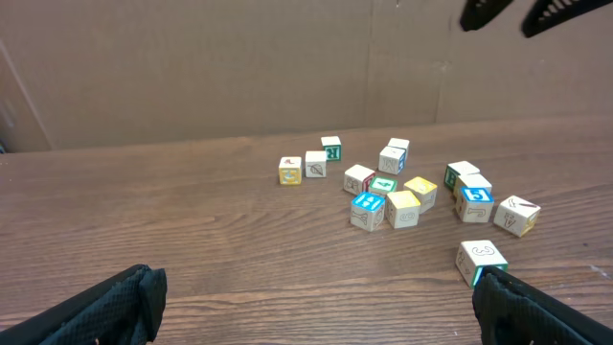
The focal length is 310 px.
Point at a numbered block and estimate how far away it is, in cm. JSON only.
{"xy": [369, 202], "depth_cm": 35.9}
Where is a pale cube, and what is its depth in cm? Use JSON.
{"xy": [358, 173], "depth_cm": 42.0}
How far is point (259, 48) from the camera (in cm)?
55.9
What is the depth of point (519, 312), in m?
0.07
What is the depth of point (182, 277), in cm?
31.4
